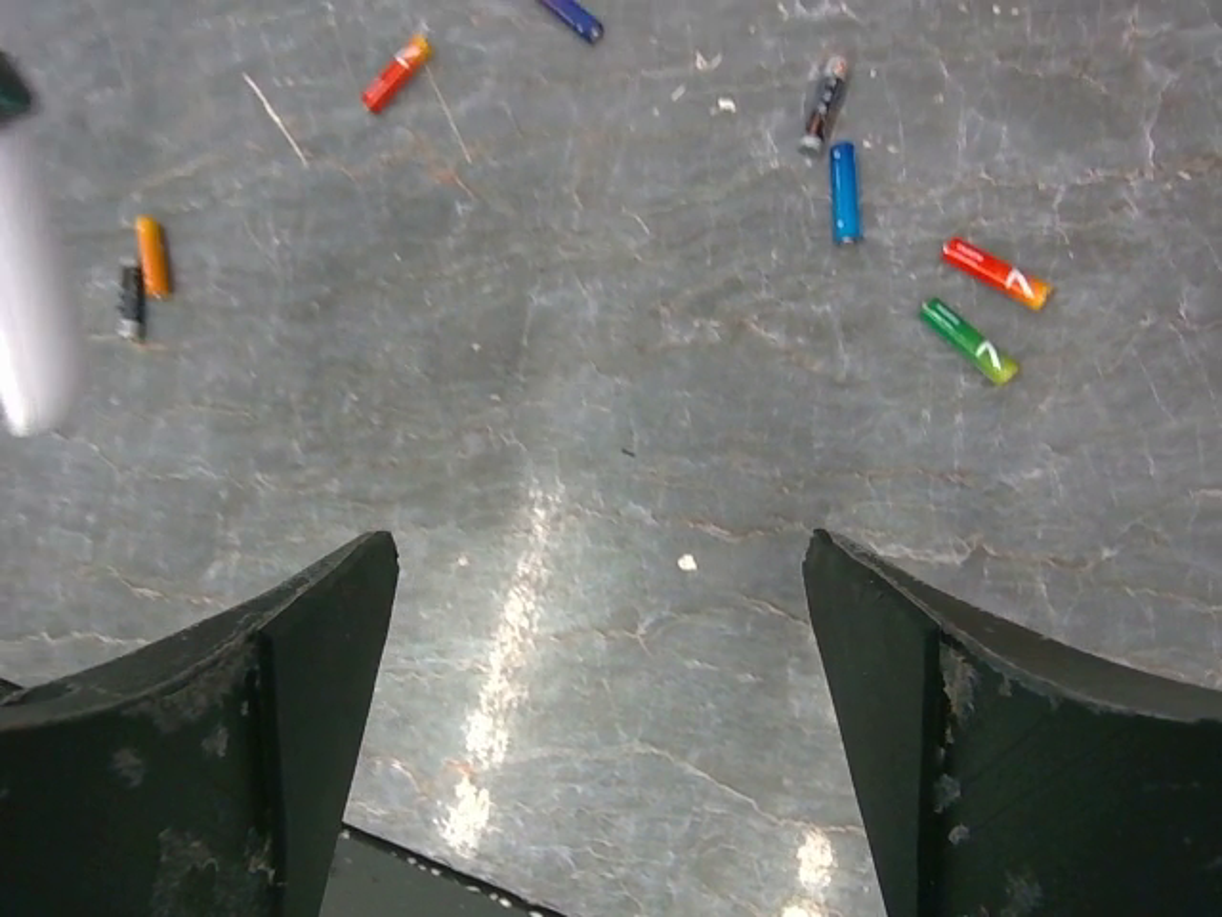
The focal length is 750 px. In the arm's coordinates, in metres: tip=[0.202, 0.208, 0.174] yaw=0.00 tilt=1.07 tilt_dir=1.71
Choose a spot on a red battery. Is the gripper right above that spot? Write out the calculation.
Red battery: at (417, 48)
Where the gripper would land: (691, 569)
Offset right in the image ≈ -0.125 m
Offset up in the image ≈ 0.252 m
Image right, in the arm's axes = (cos(yaw), sin(yaw)) = (cos(0.00), sin(0.00)) = (1.000, 0.000)
Image up, in the arm's axes = (-sin(yaw), cos(yaw)) = (0.000, 1.000)
Move = offset right × image right + offset up × image up = -0.125 × (1.000, 0.000) + 0.252 × (0.000, 1.000) = (-0.125, 0.252) m
Target = tip + move = (0.202, 0.208) + (-0.125, 0.252) = (0.077, 0.460) m
Length of the move = √((-0.125)² + 0.252²) = 0.281 m
Lined up (within 0.02 m)? 0.281 ≥ 0.02, so no
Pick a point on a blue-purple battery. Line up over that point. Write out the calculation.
Blue-purple battery: at (842, 161)
Where the gripper would land: (691, 569)
Offset right in the image ≈ 0.069 m
Offset up in the image ≈ 0.166 m
Image right, in the arm's axes = (cos(yaw), sin(yaw)) = (cos(0.00), sin(0.00)) = (1.000, 0.000)
Image up, in the arm's axes = (-sin(yaw), cos(yaw)) = (0.000, 1.000)
Move = offset right × image right + offset up × image up = 0.069 × (1.000, 0.000) + 0.166 × (0.000, 1.000) = (0.069, 0.166) m
Target = tip + move = (0.202, 0.208) + (0.069, 0.166) = (0.271, 0.374) m
Length of the move = √(0.069² + 0.166²) = 0.180 m
Lined up before moving (within 0.02 m)? 0.180 ≥ 0.02, so no
